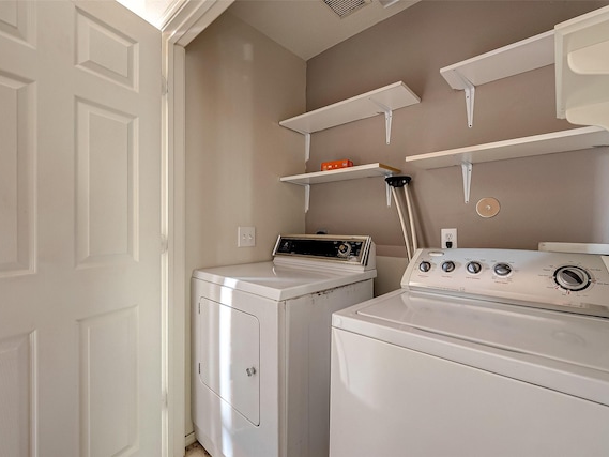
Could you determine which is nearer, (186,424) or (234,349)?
(234,349)

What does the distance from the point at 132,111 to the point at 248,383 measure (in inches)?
53.6

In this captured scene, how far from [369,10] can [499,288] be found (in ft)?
6.21

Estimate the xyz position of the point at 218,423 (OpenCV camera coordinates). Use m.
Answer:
(-0.44, 1.00, 1.40)

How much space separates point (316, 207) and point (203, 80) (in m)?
1.18

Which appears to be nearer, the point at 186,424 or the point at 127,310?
the point at 127,310

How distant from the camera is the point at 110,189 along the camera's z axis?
47.5 inches

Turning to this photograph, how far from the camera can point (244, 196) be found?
1.90 m

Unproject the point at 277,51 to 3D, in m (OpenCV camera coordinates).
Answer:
(-0.21, -1.39, 2.14)

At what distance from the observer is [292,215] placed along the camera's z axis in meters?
2.24

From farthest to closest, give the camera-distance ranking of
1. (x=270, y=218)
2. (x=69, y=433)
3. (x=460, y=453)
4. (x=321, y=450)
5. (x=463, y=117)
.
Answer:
(x=270, y=218)
(x=463, y=117)
(x=321, y=450)
(x=69, y=433)
(x=460, y=453)

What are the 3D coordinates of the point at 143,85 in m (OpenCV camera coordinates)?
(-0.78, -0.69, 1.33)

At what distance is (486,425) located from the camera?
2.12 ft

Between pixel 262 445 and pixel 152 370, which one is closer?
pixel 262 445

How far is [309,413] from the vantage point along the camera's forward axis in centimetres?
122

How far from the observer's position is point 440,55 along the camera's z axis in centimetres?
165

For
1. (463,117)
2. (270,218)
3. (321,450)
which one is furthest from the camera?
(270,218)

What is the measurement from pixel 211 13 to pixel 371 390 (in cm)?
172

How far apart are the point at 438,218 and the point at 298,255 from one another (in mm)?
924

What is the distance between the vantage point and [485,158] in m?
1.43

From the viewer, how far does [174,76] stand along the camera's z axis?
149 cm

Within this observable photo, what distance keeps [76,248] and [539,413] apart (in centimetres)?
155

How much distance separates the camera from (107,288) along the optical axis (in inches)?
46.7
